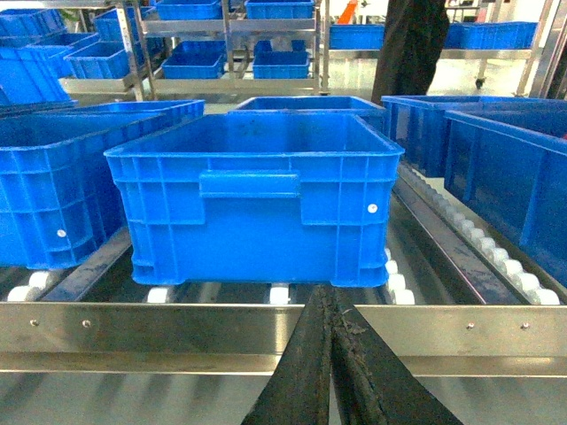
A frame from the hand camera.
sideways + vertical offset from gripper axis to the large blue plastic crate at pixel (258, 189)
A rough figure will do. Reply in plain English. The sideways and vertical offset from the gripper's axis to the large blue plastic crate at pixel (258, 189) is 0.05 m to the left and 0.08 m down.
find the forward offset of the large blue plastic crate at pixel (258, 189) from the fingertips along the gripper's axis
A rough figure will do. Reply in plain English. In the gripper's forward direction, the gap from the tips to the large blue plastic crate at pixel (258, 189) measures 0.25 m.
